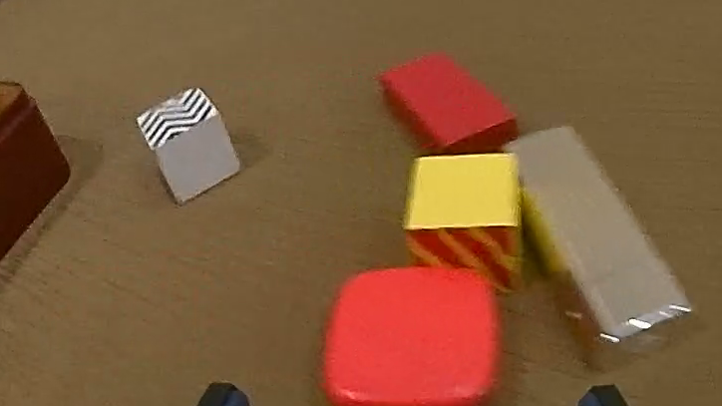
Considering only the image's vertical axis, the way the silver bar lies from the flat block located at x=448, y=102 is down.
Left/right direction to push the silver bar to the white zigzag cube located at x=188, y=142: left.
Sliding the yellow striped cube located at x=465, y=216 over to the flat block located at x=448, y=102 would move it in the image in this vertical direction: up.
Along the image's vertical axis, the red rounded case located at x=410, y=341 is displaced from the silver bar in this direction: down.
Which way the flat block located at x=448, y=102 moves to reach the white zigzag cube located at x=188, y=142, left or right in the image: left.
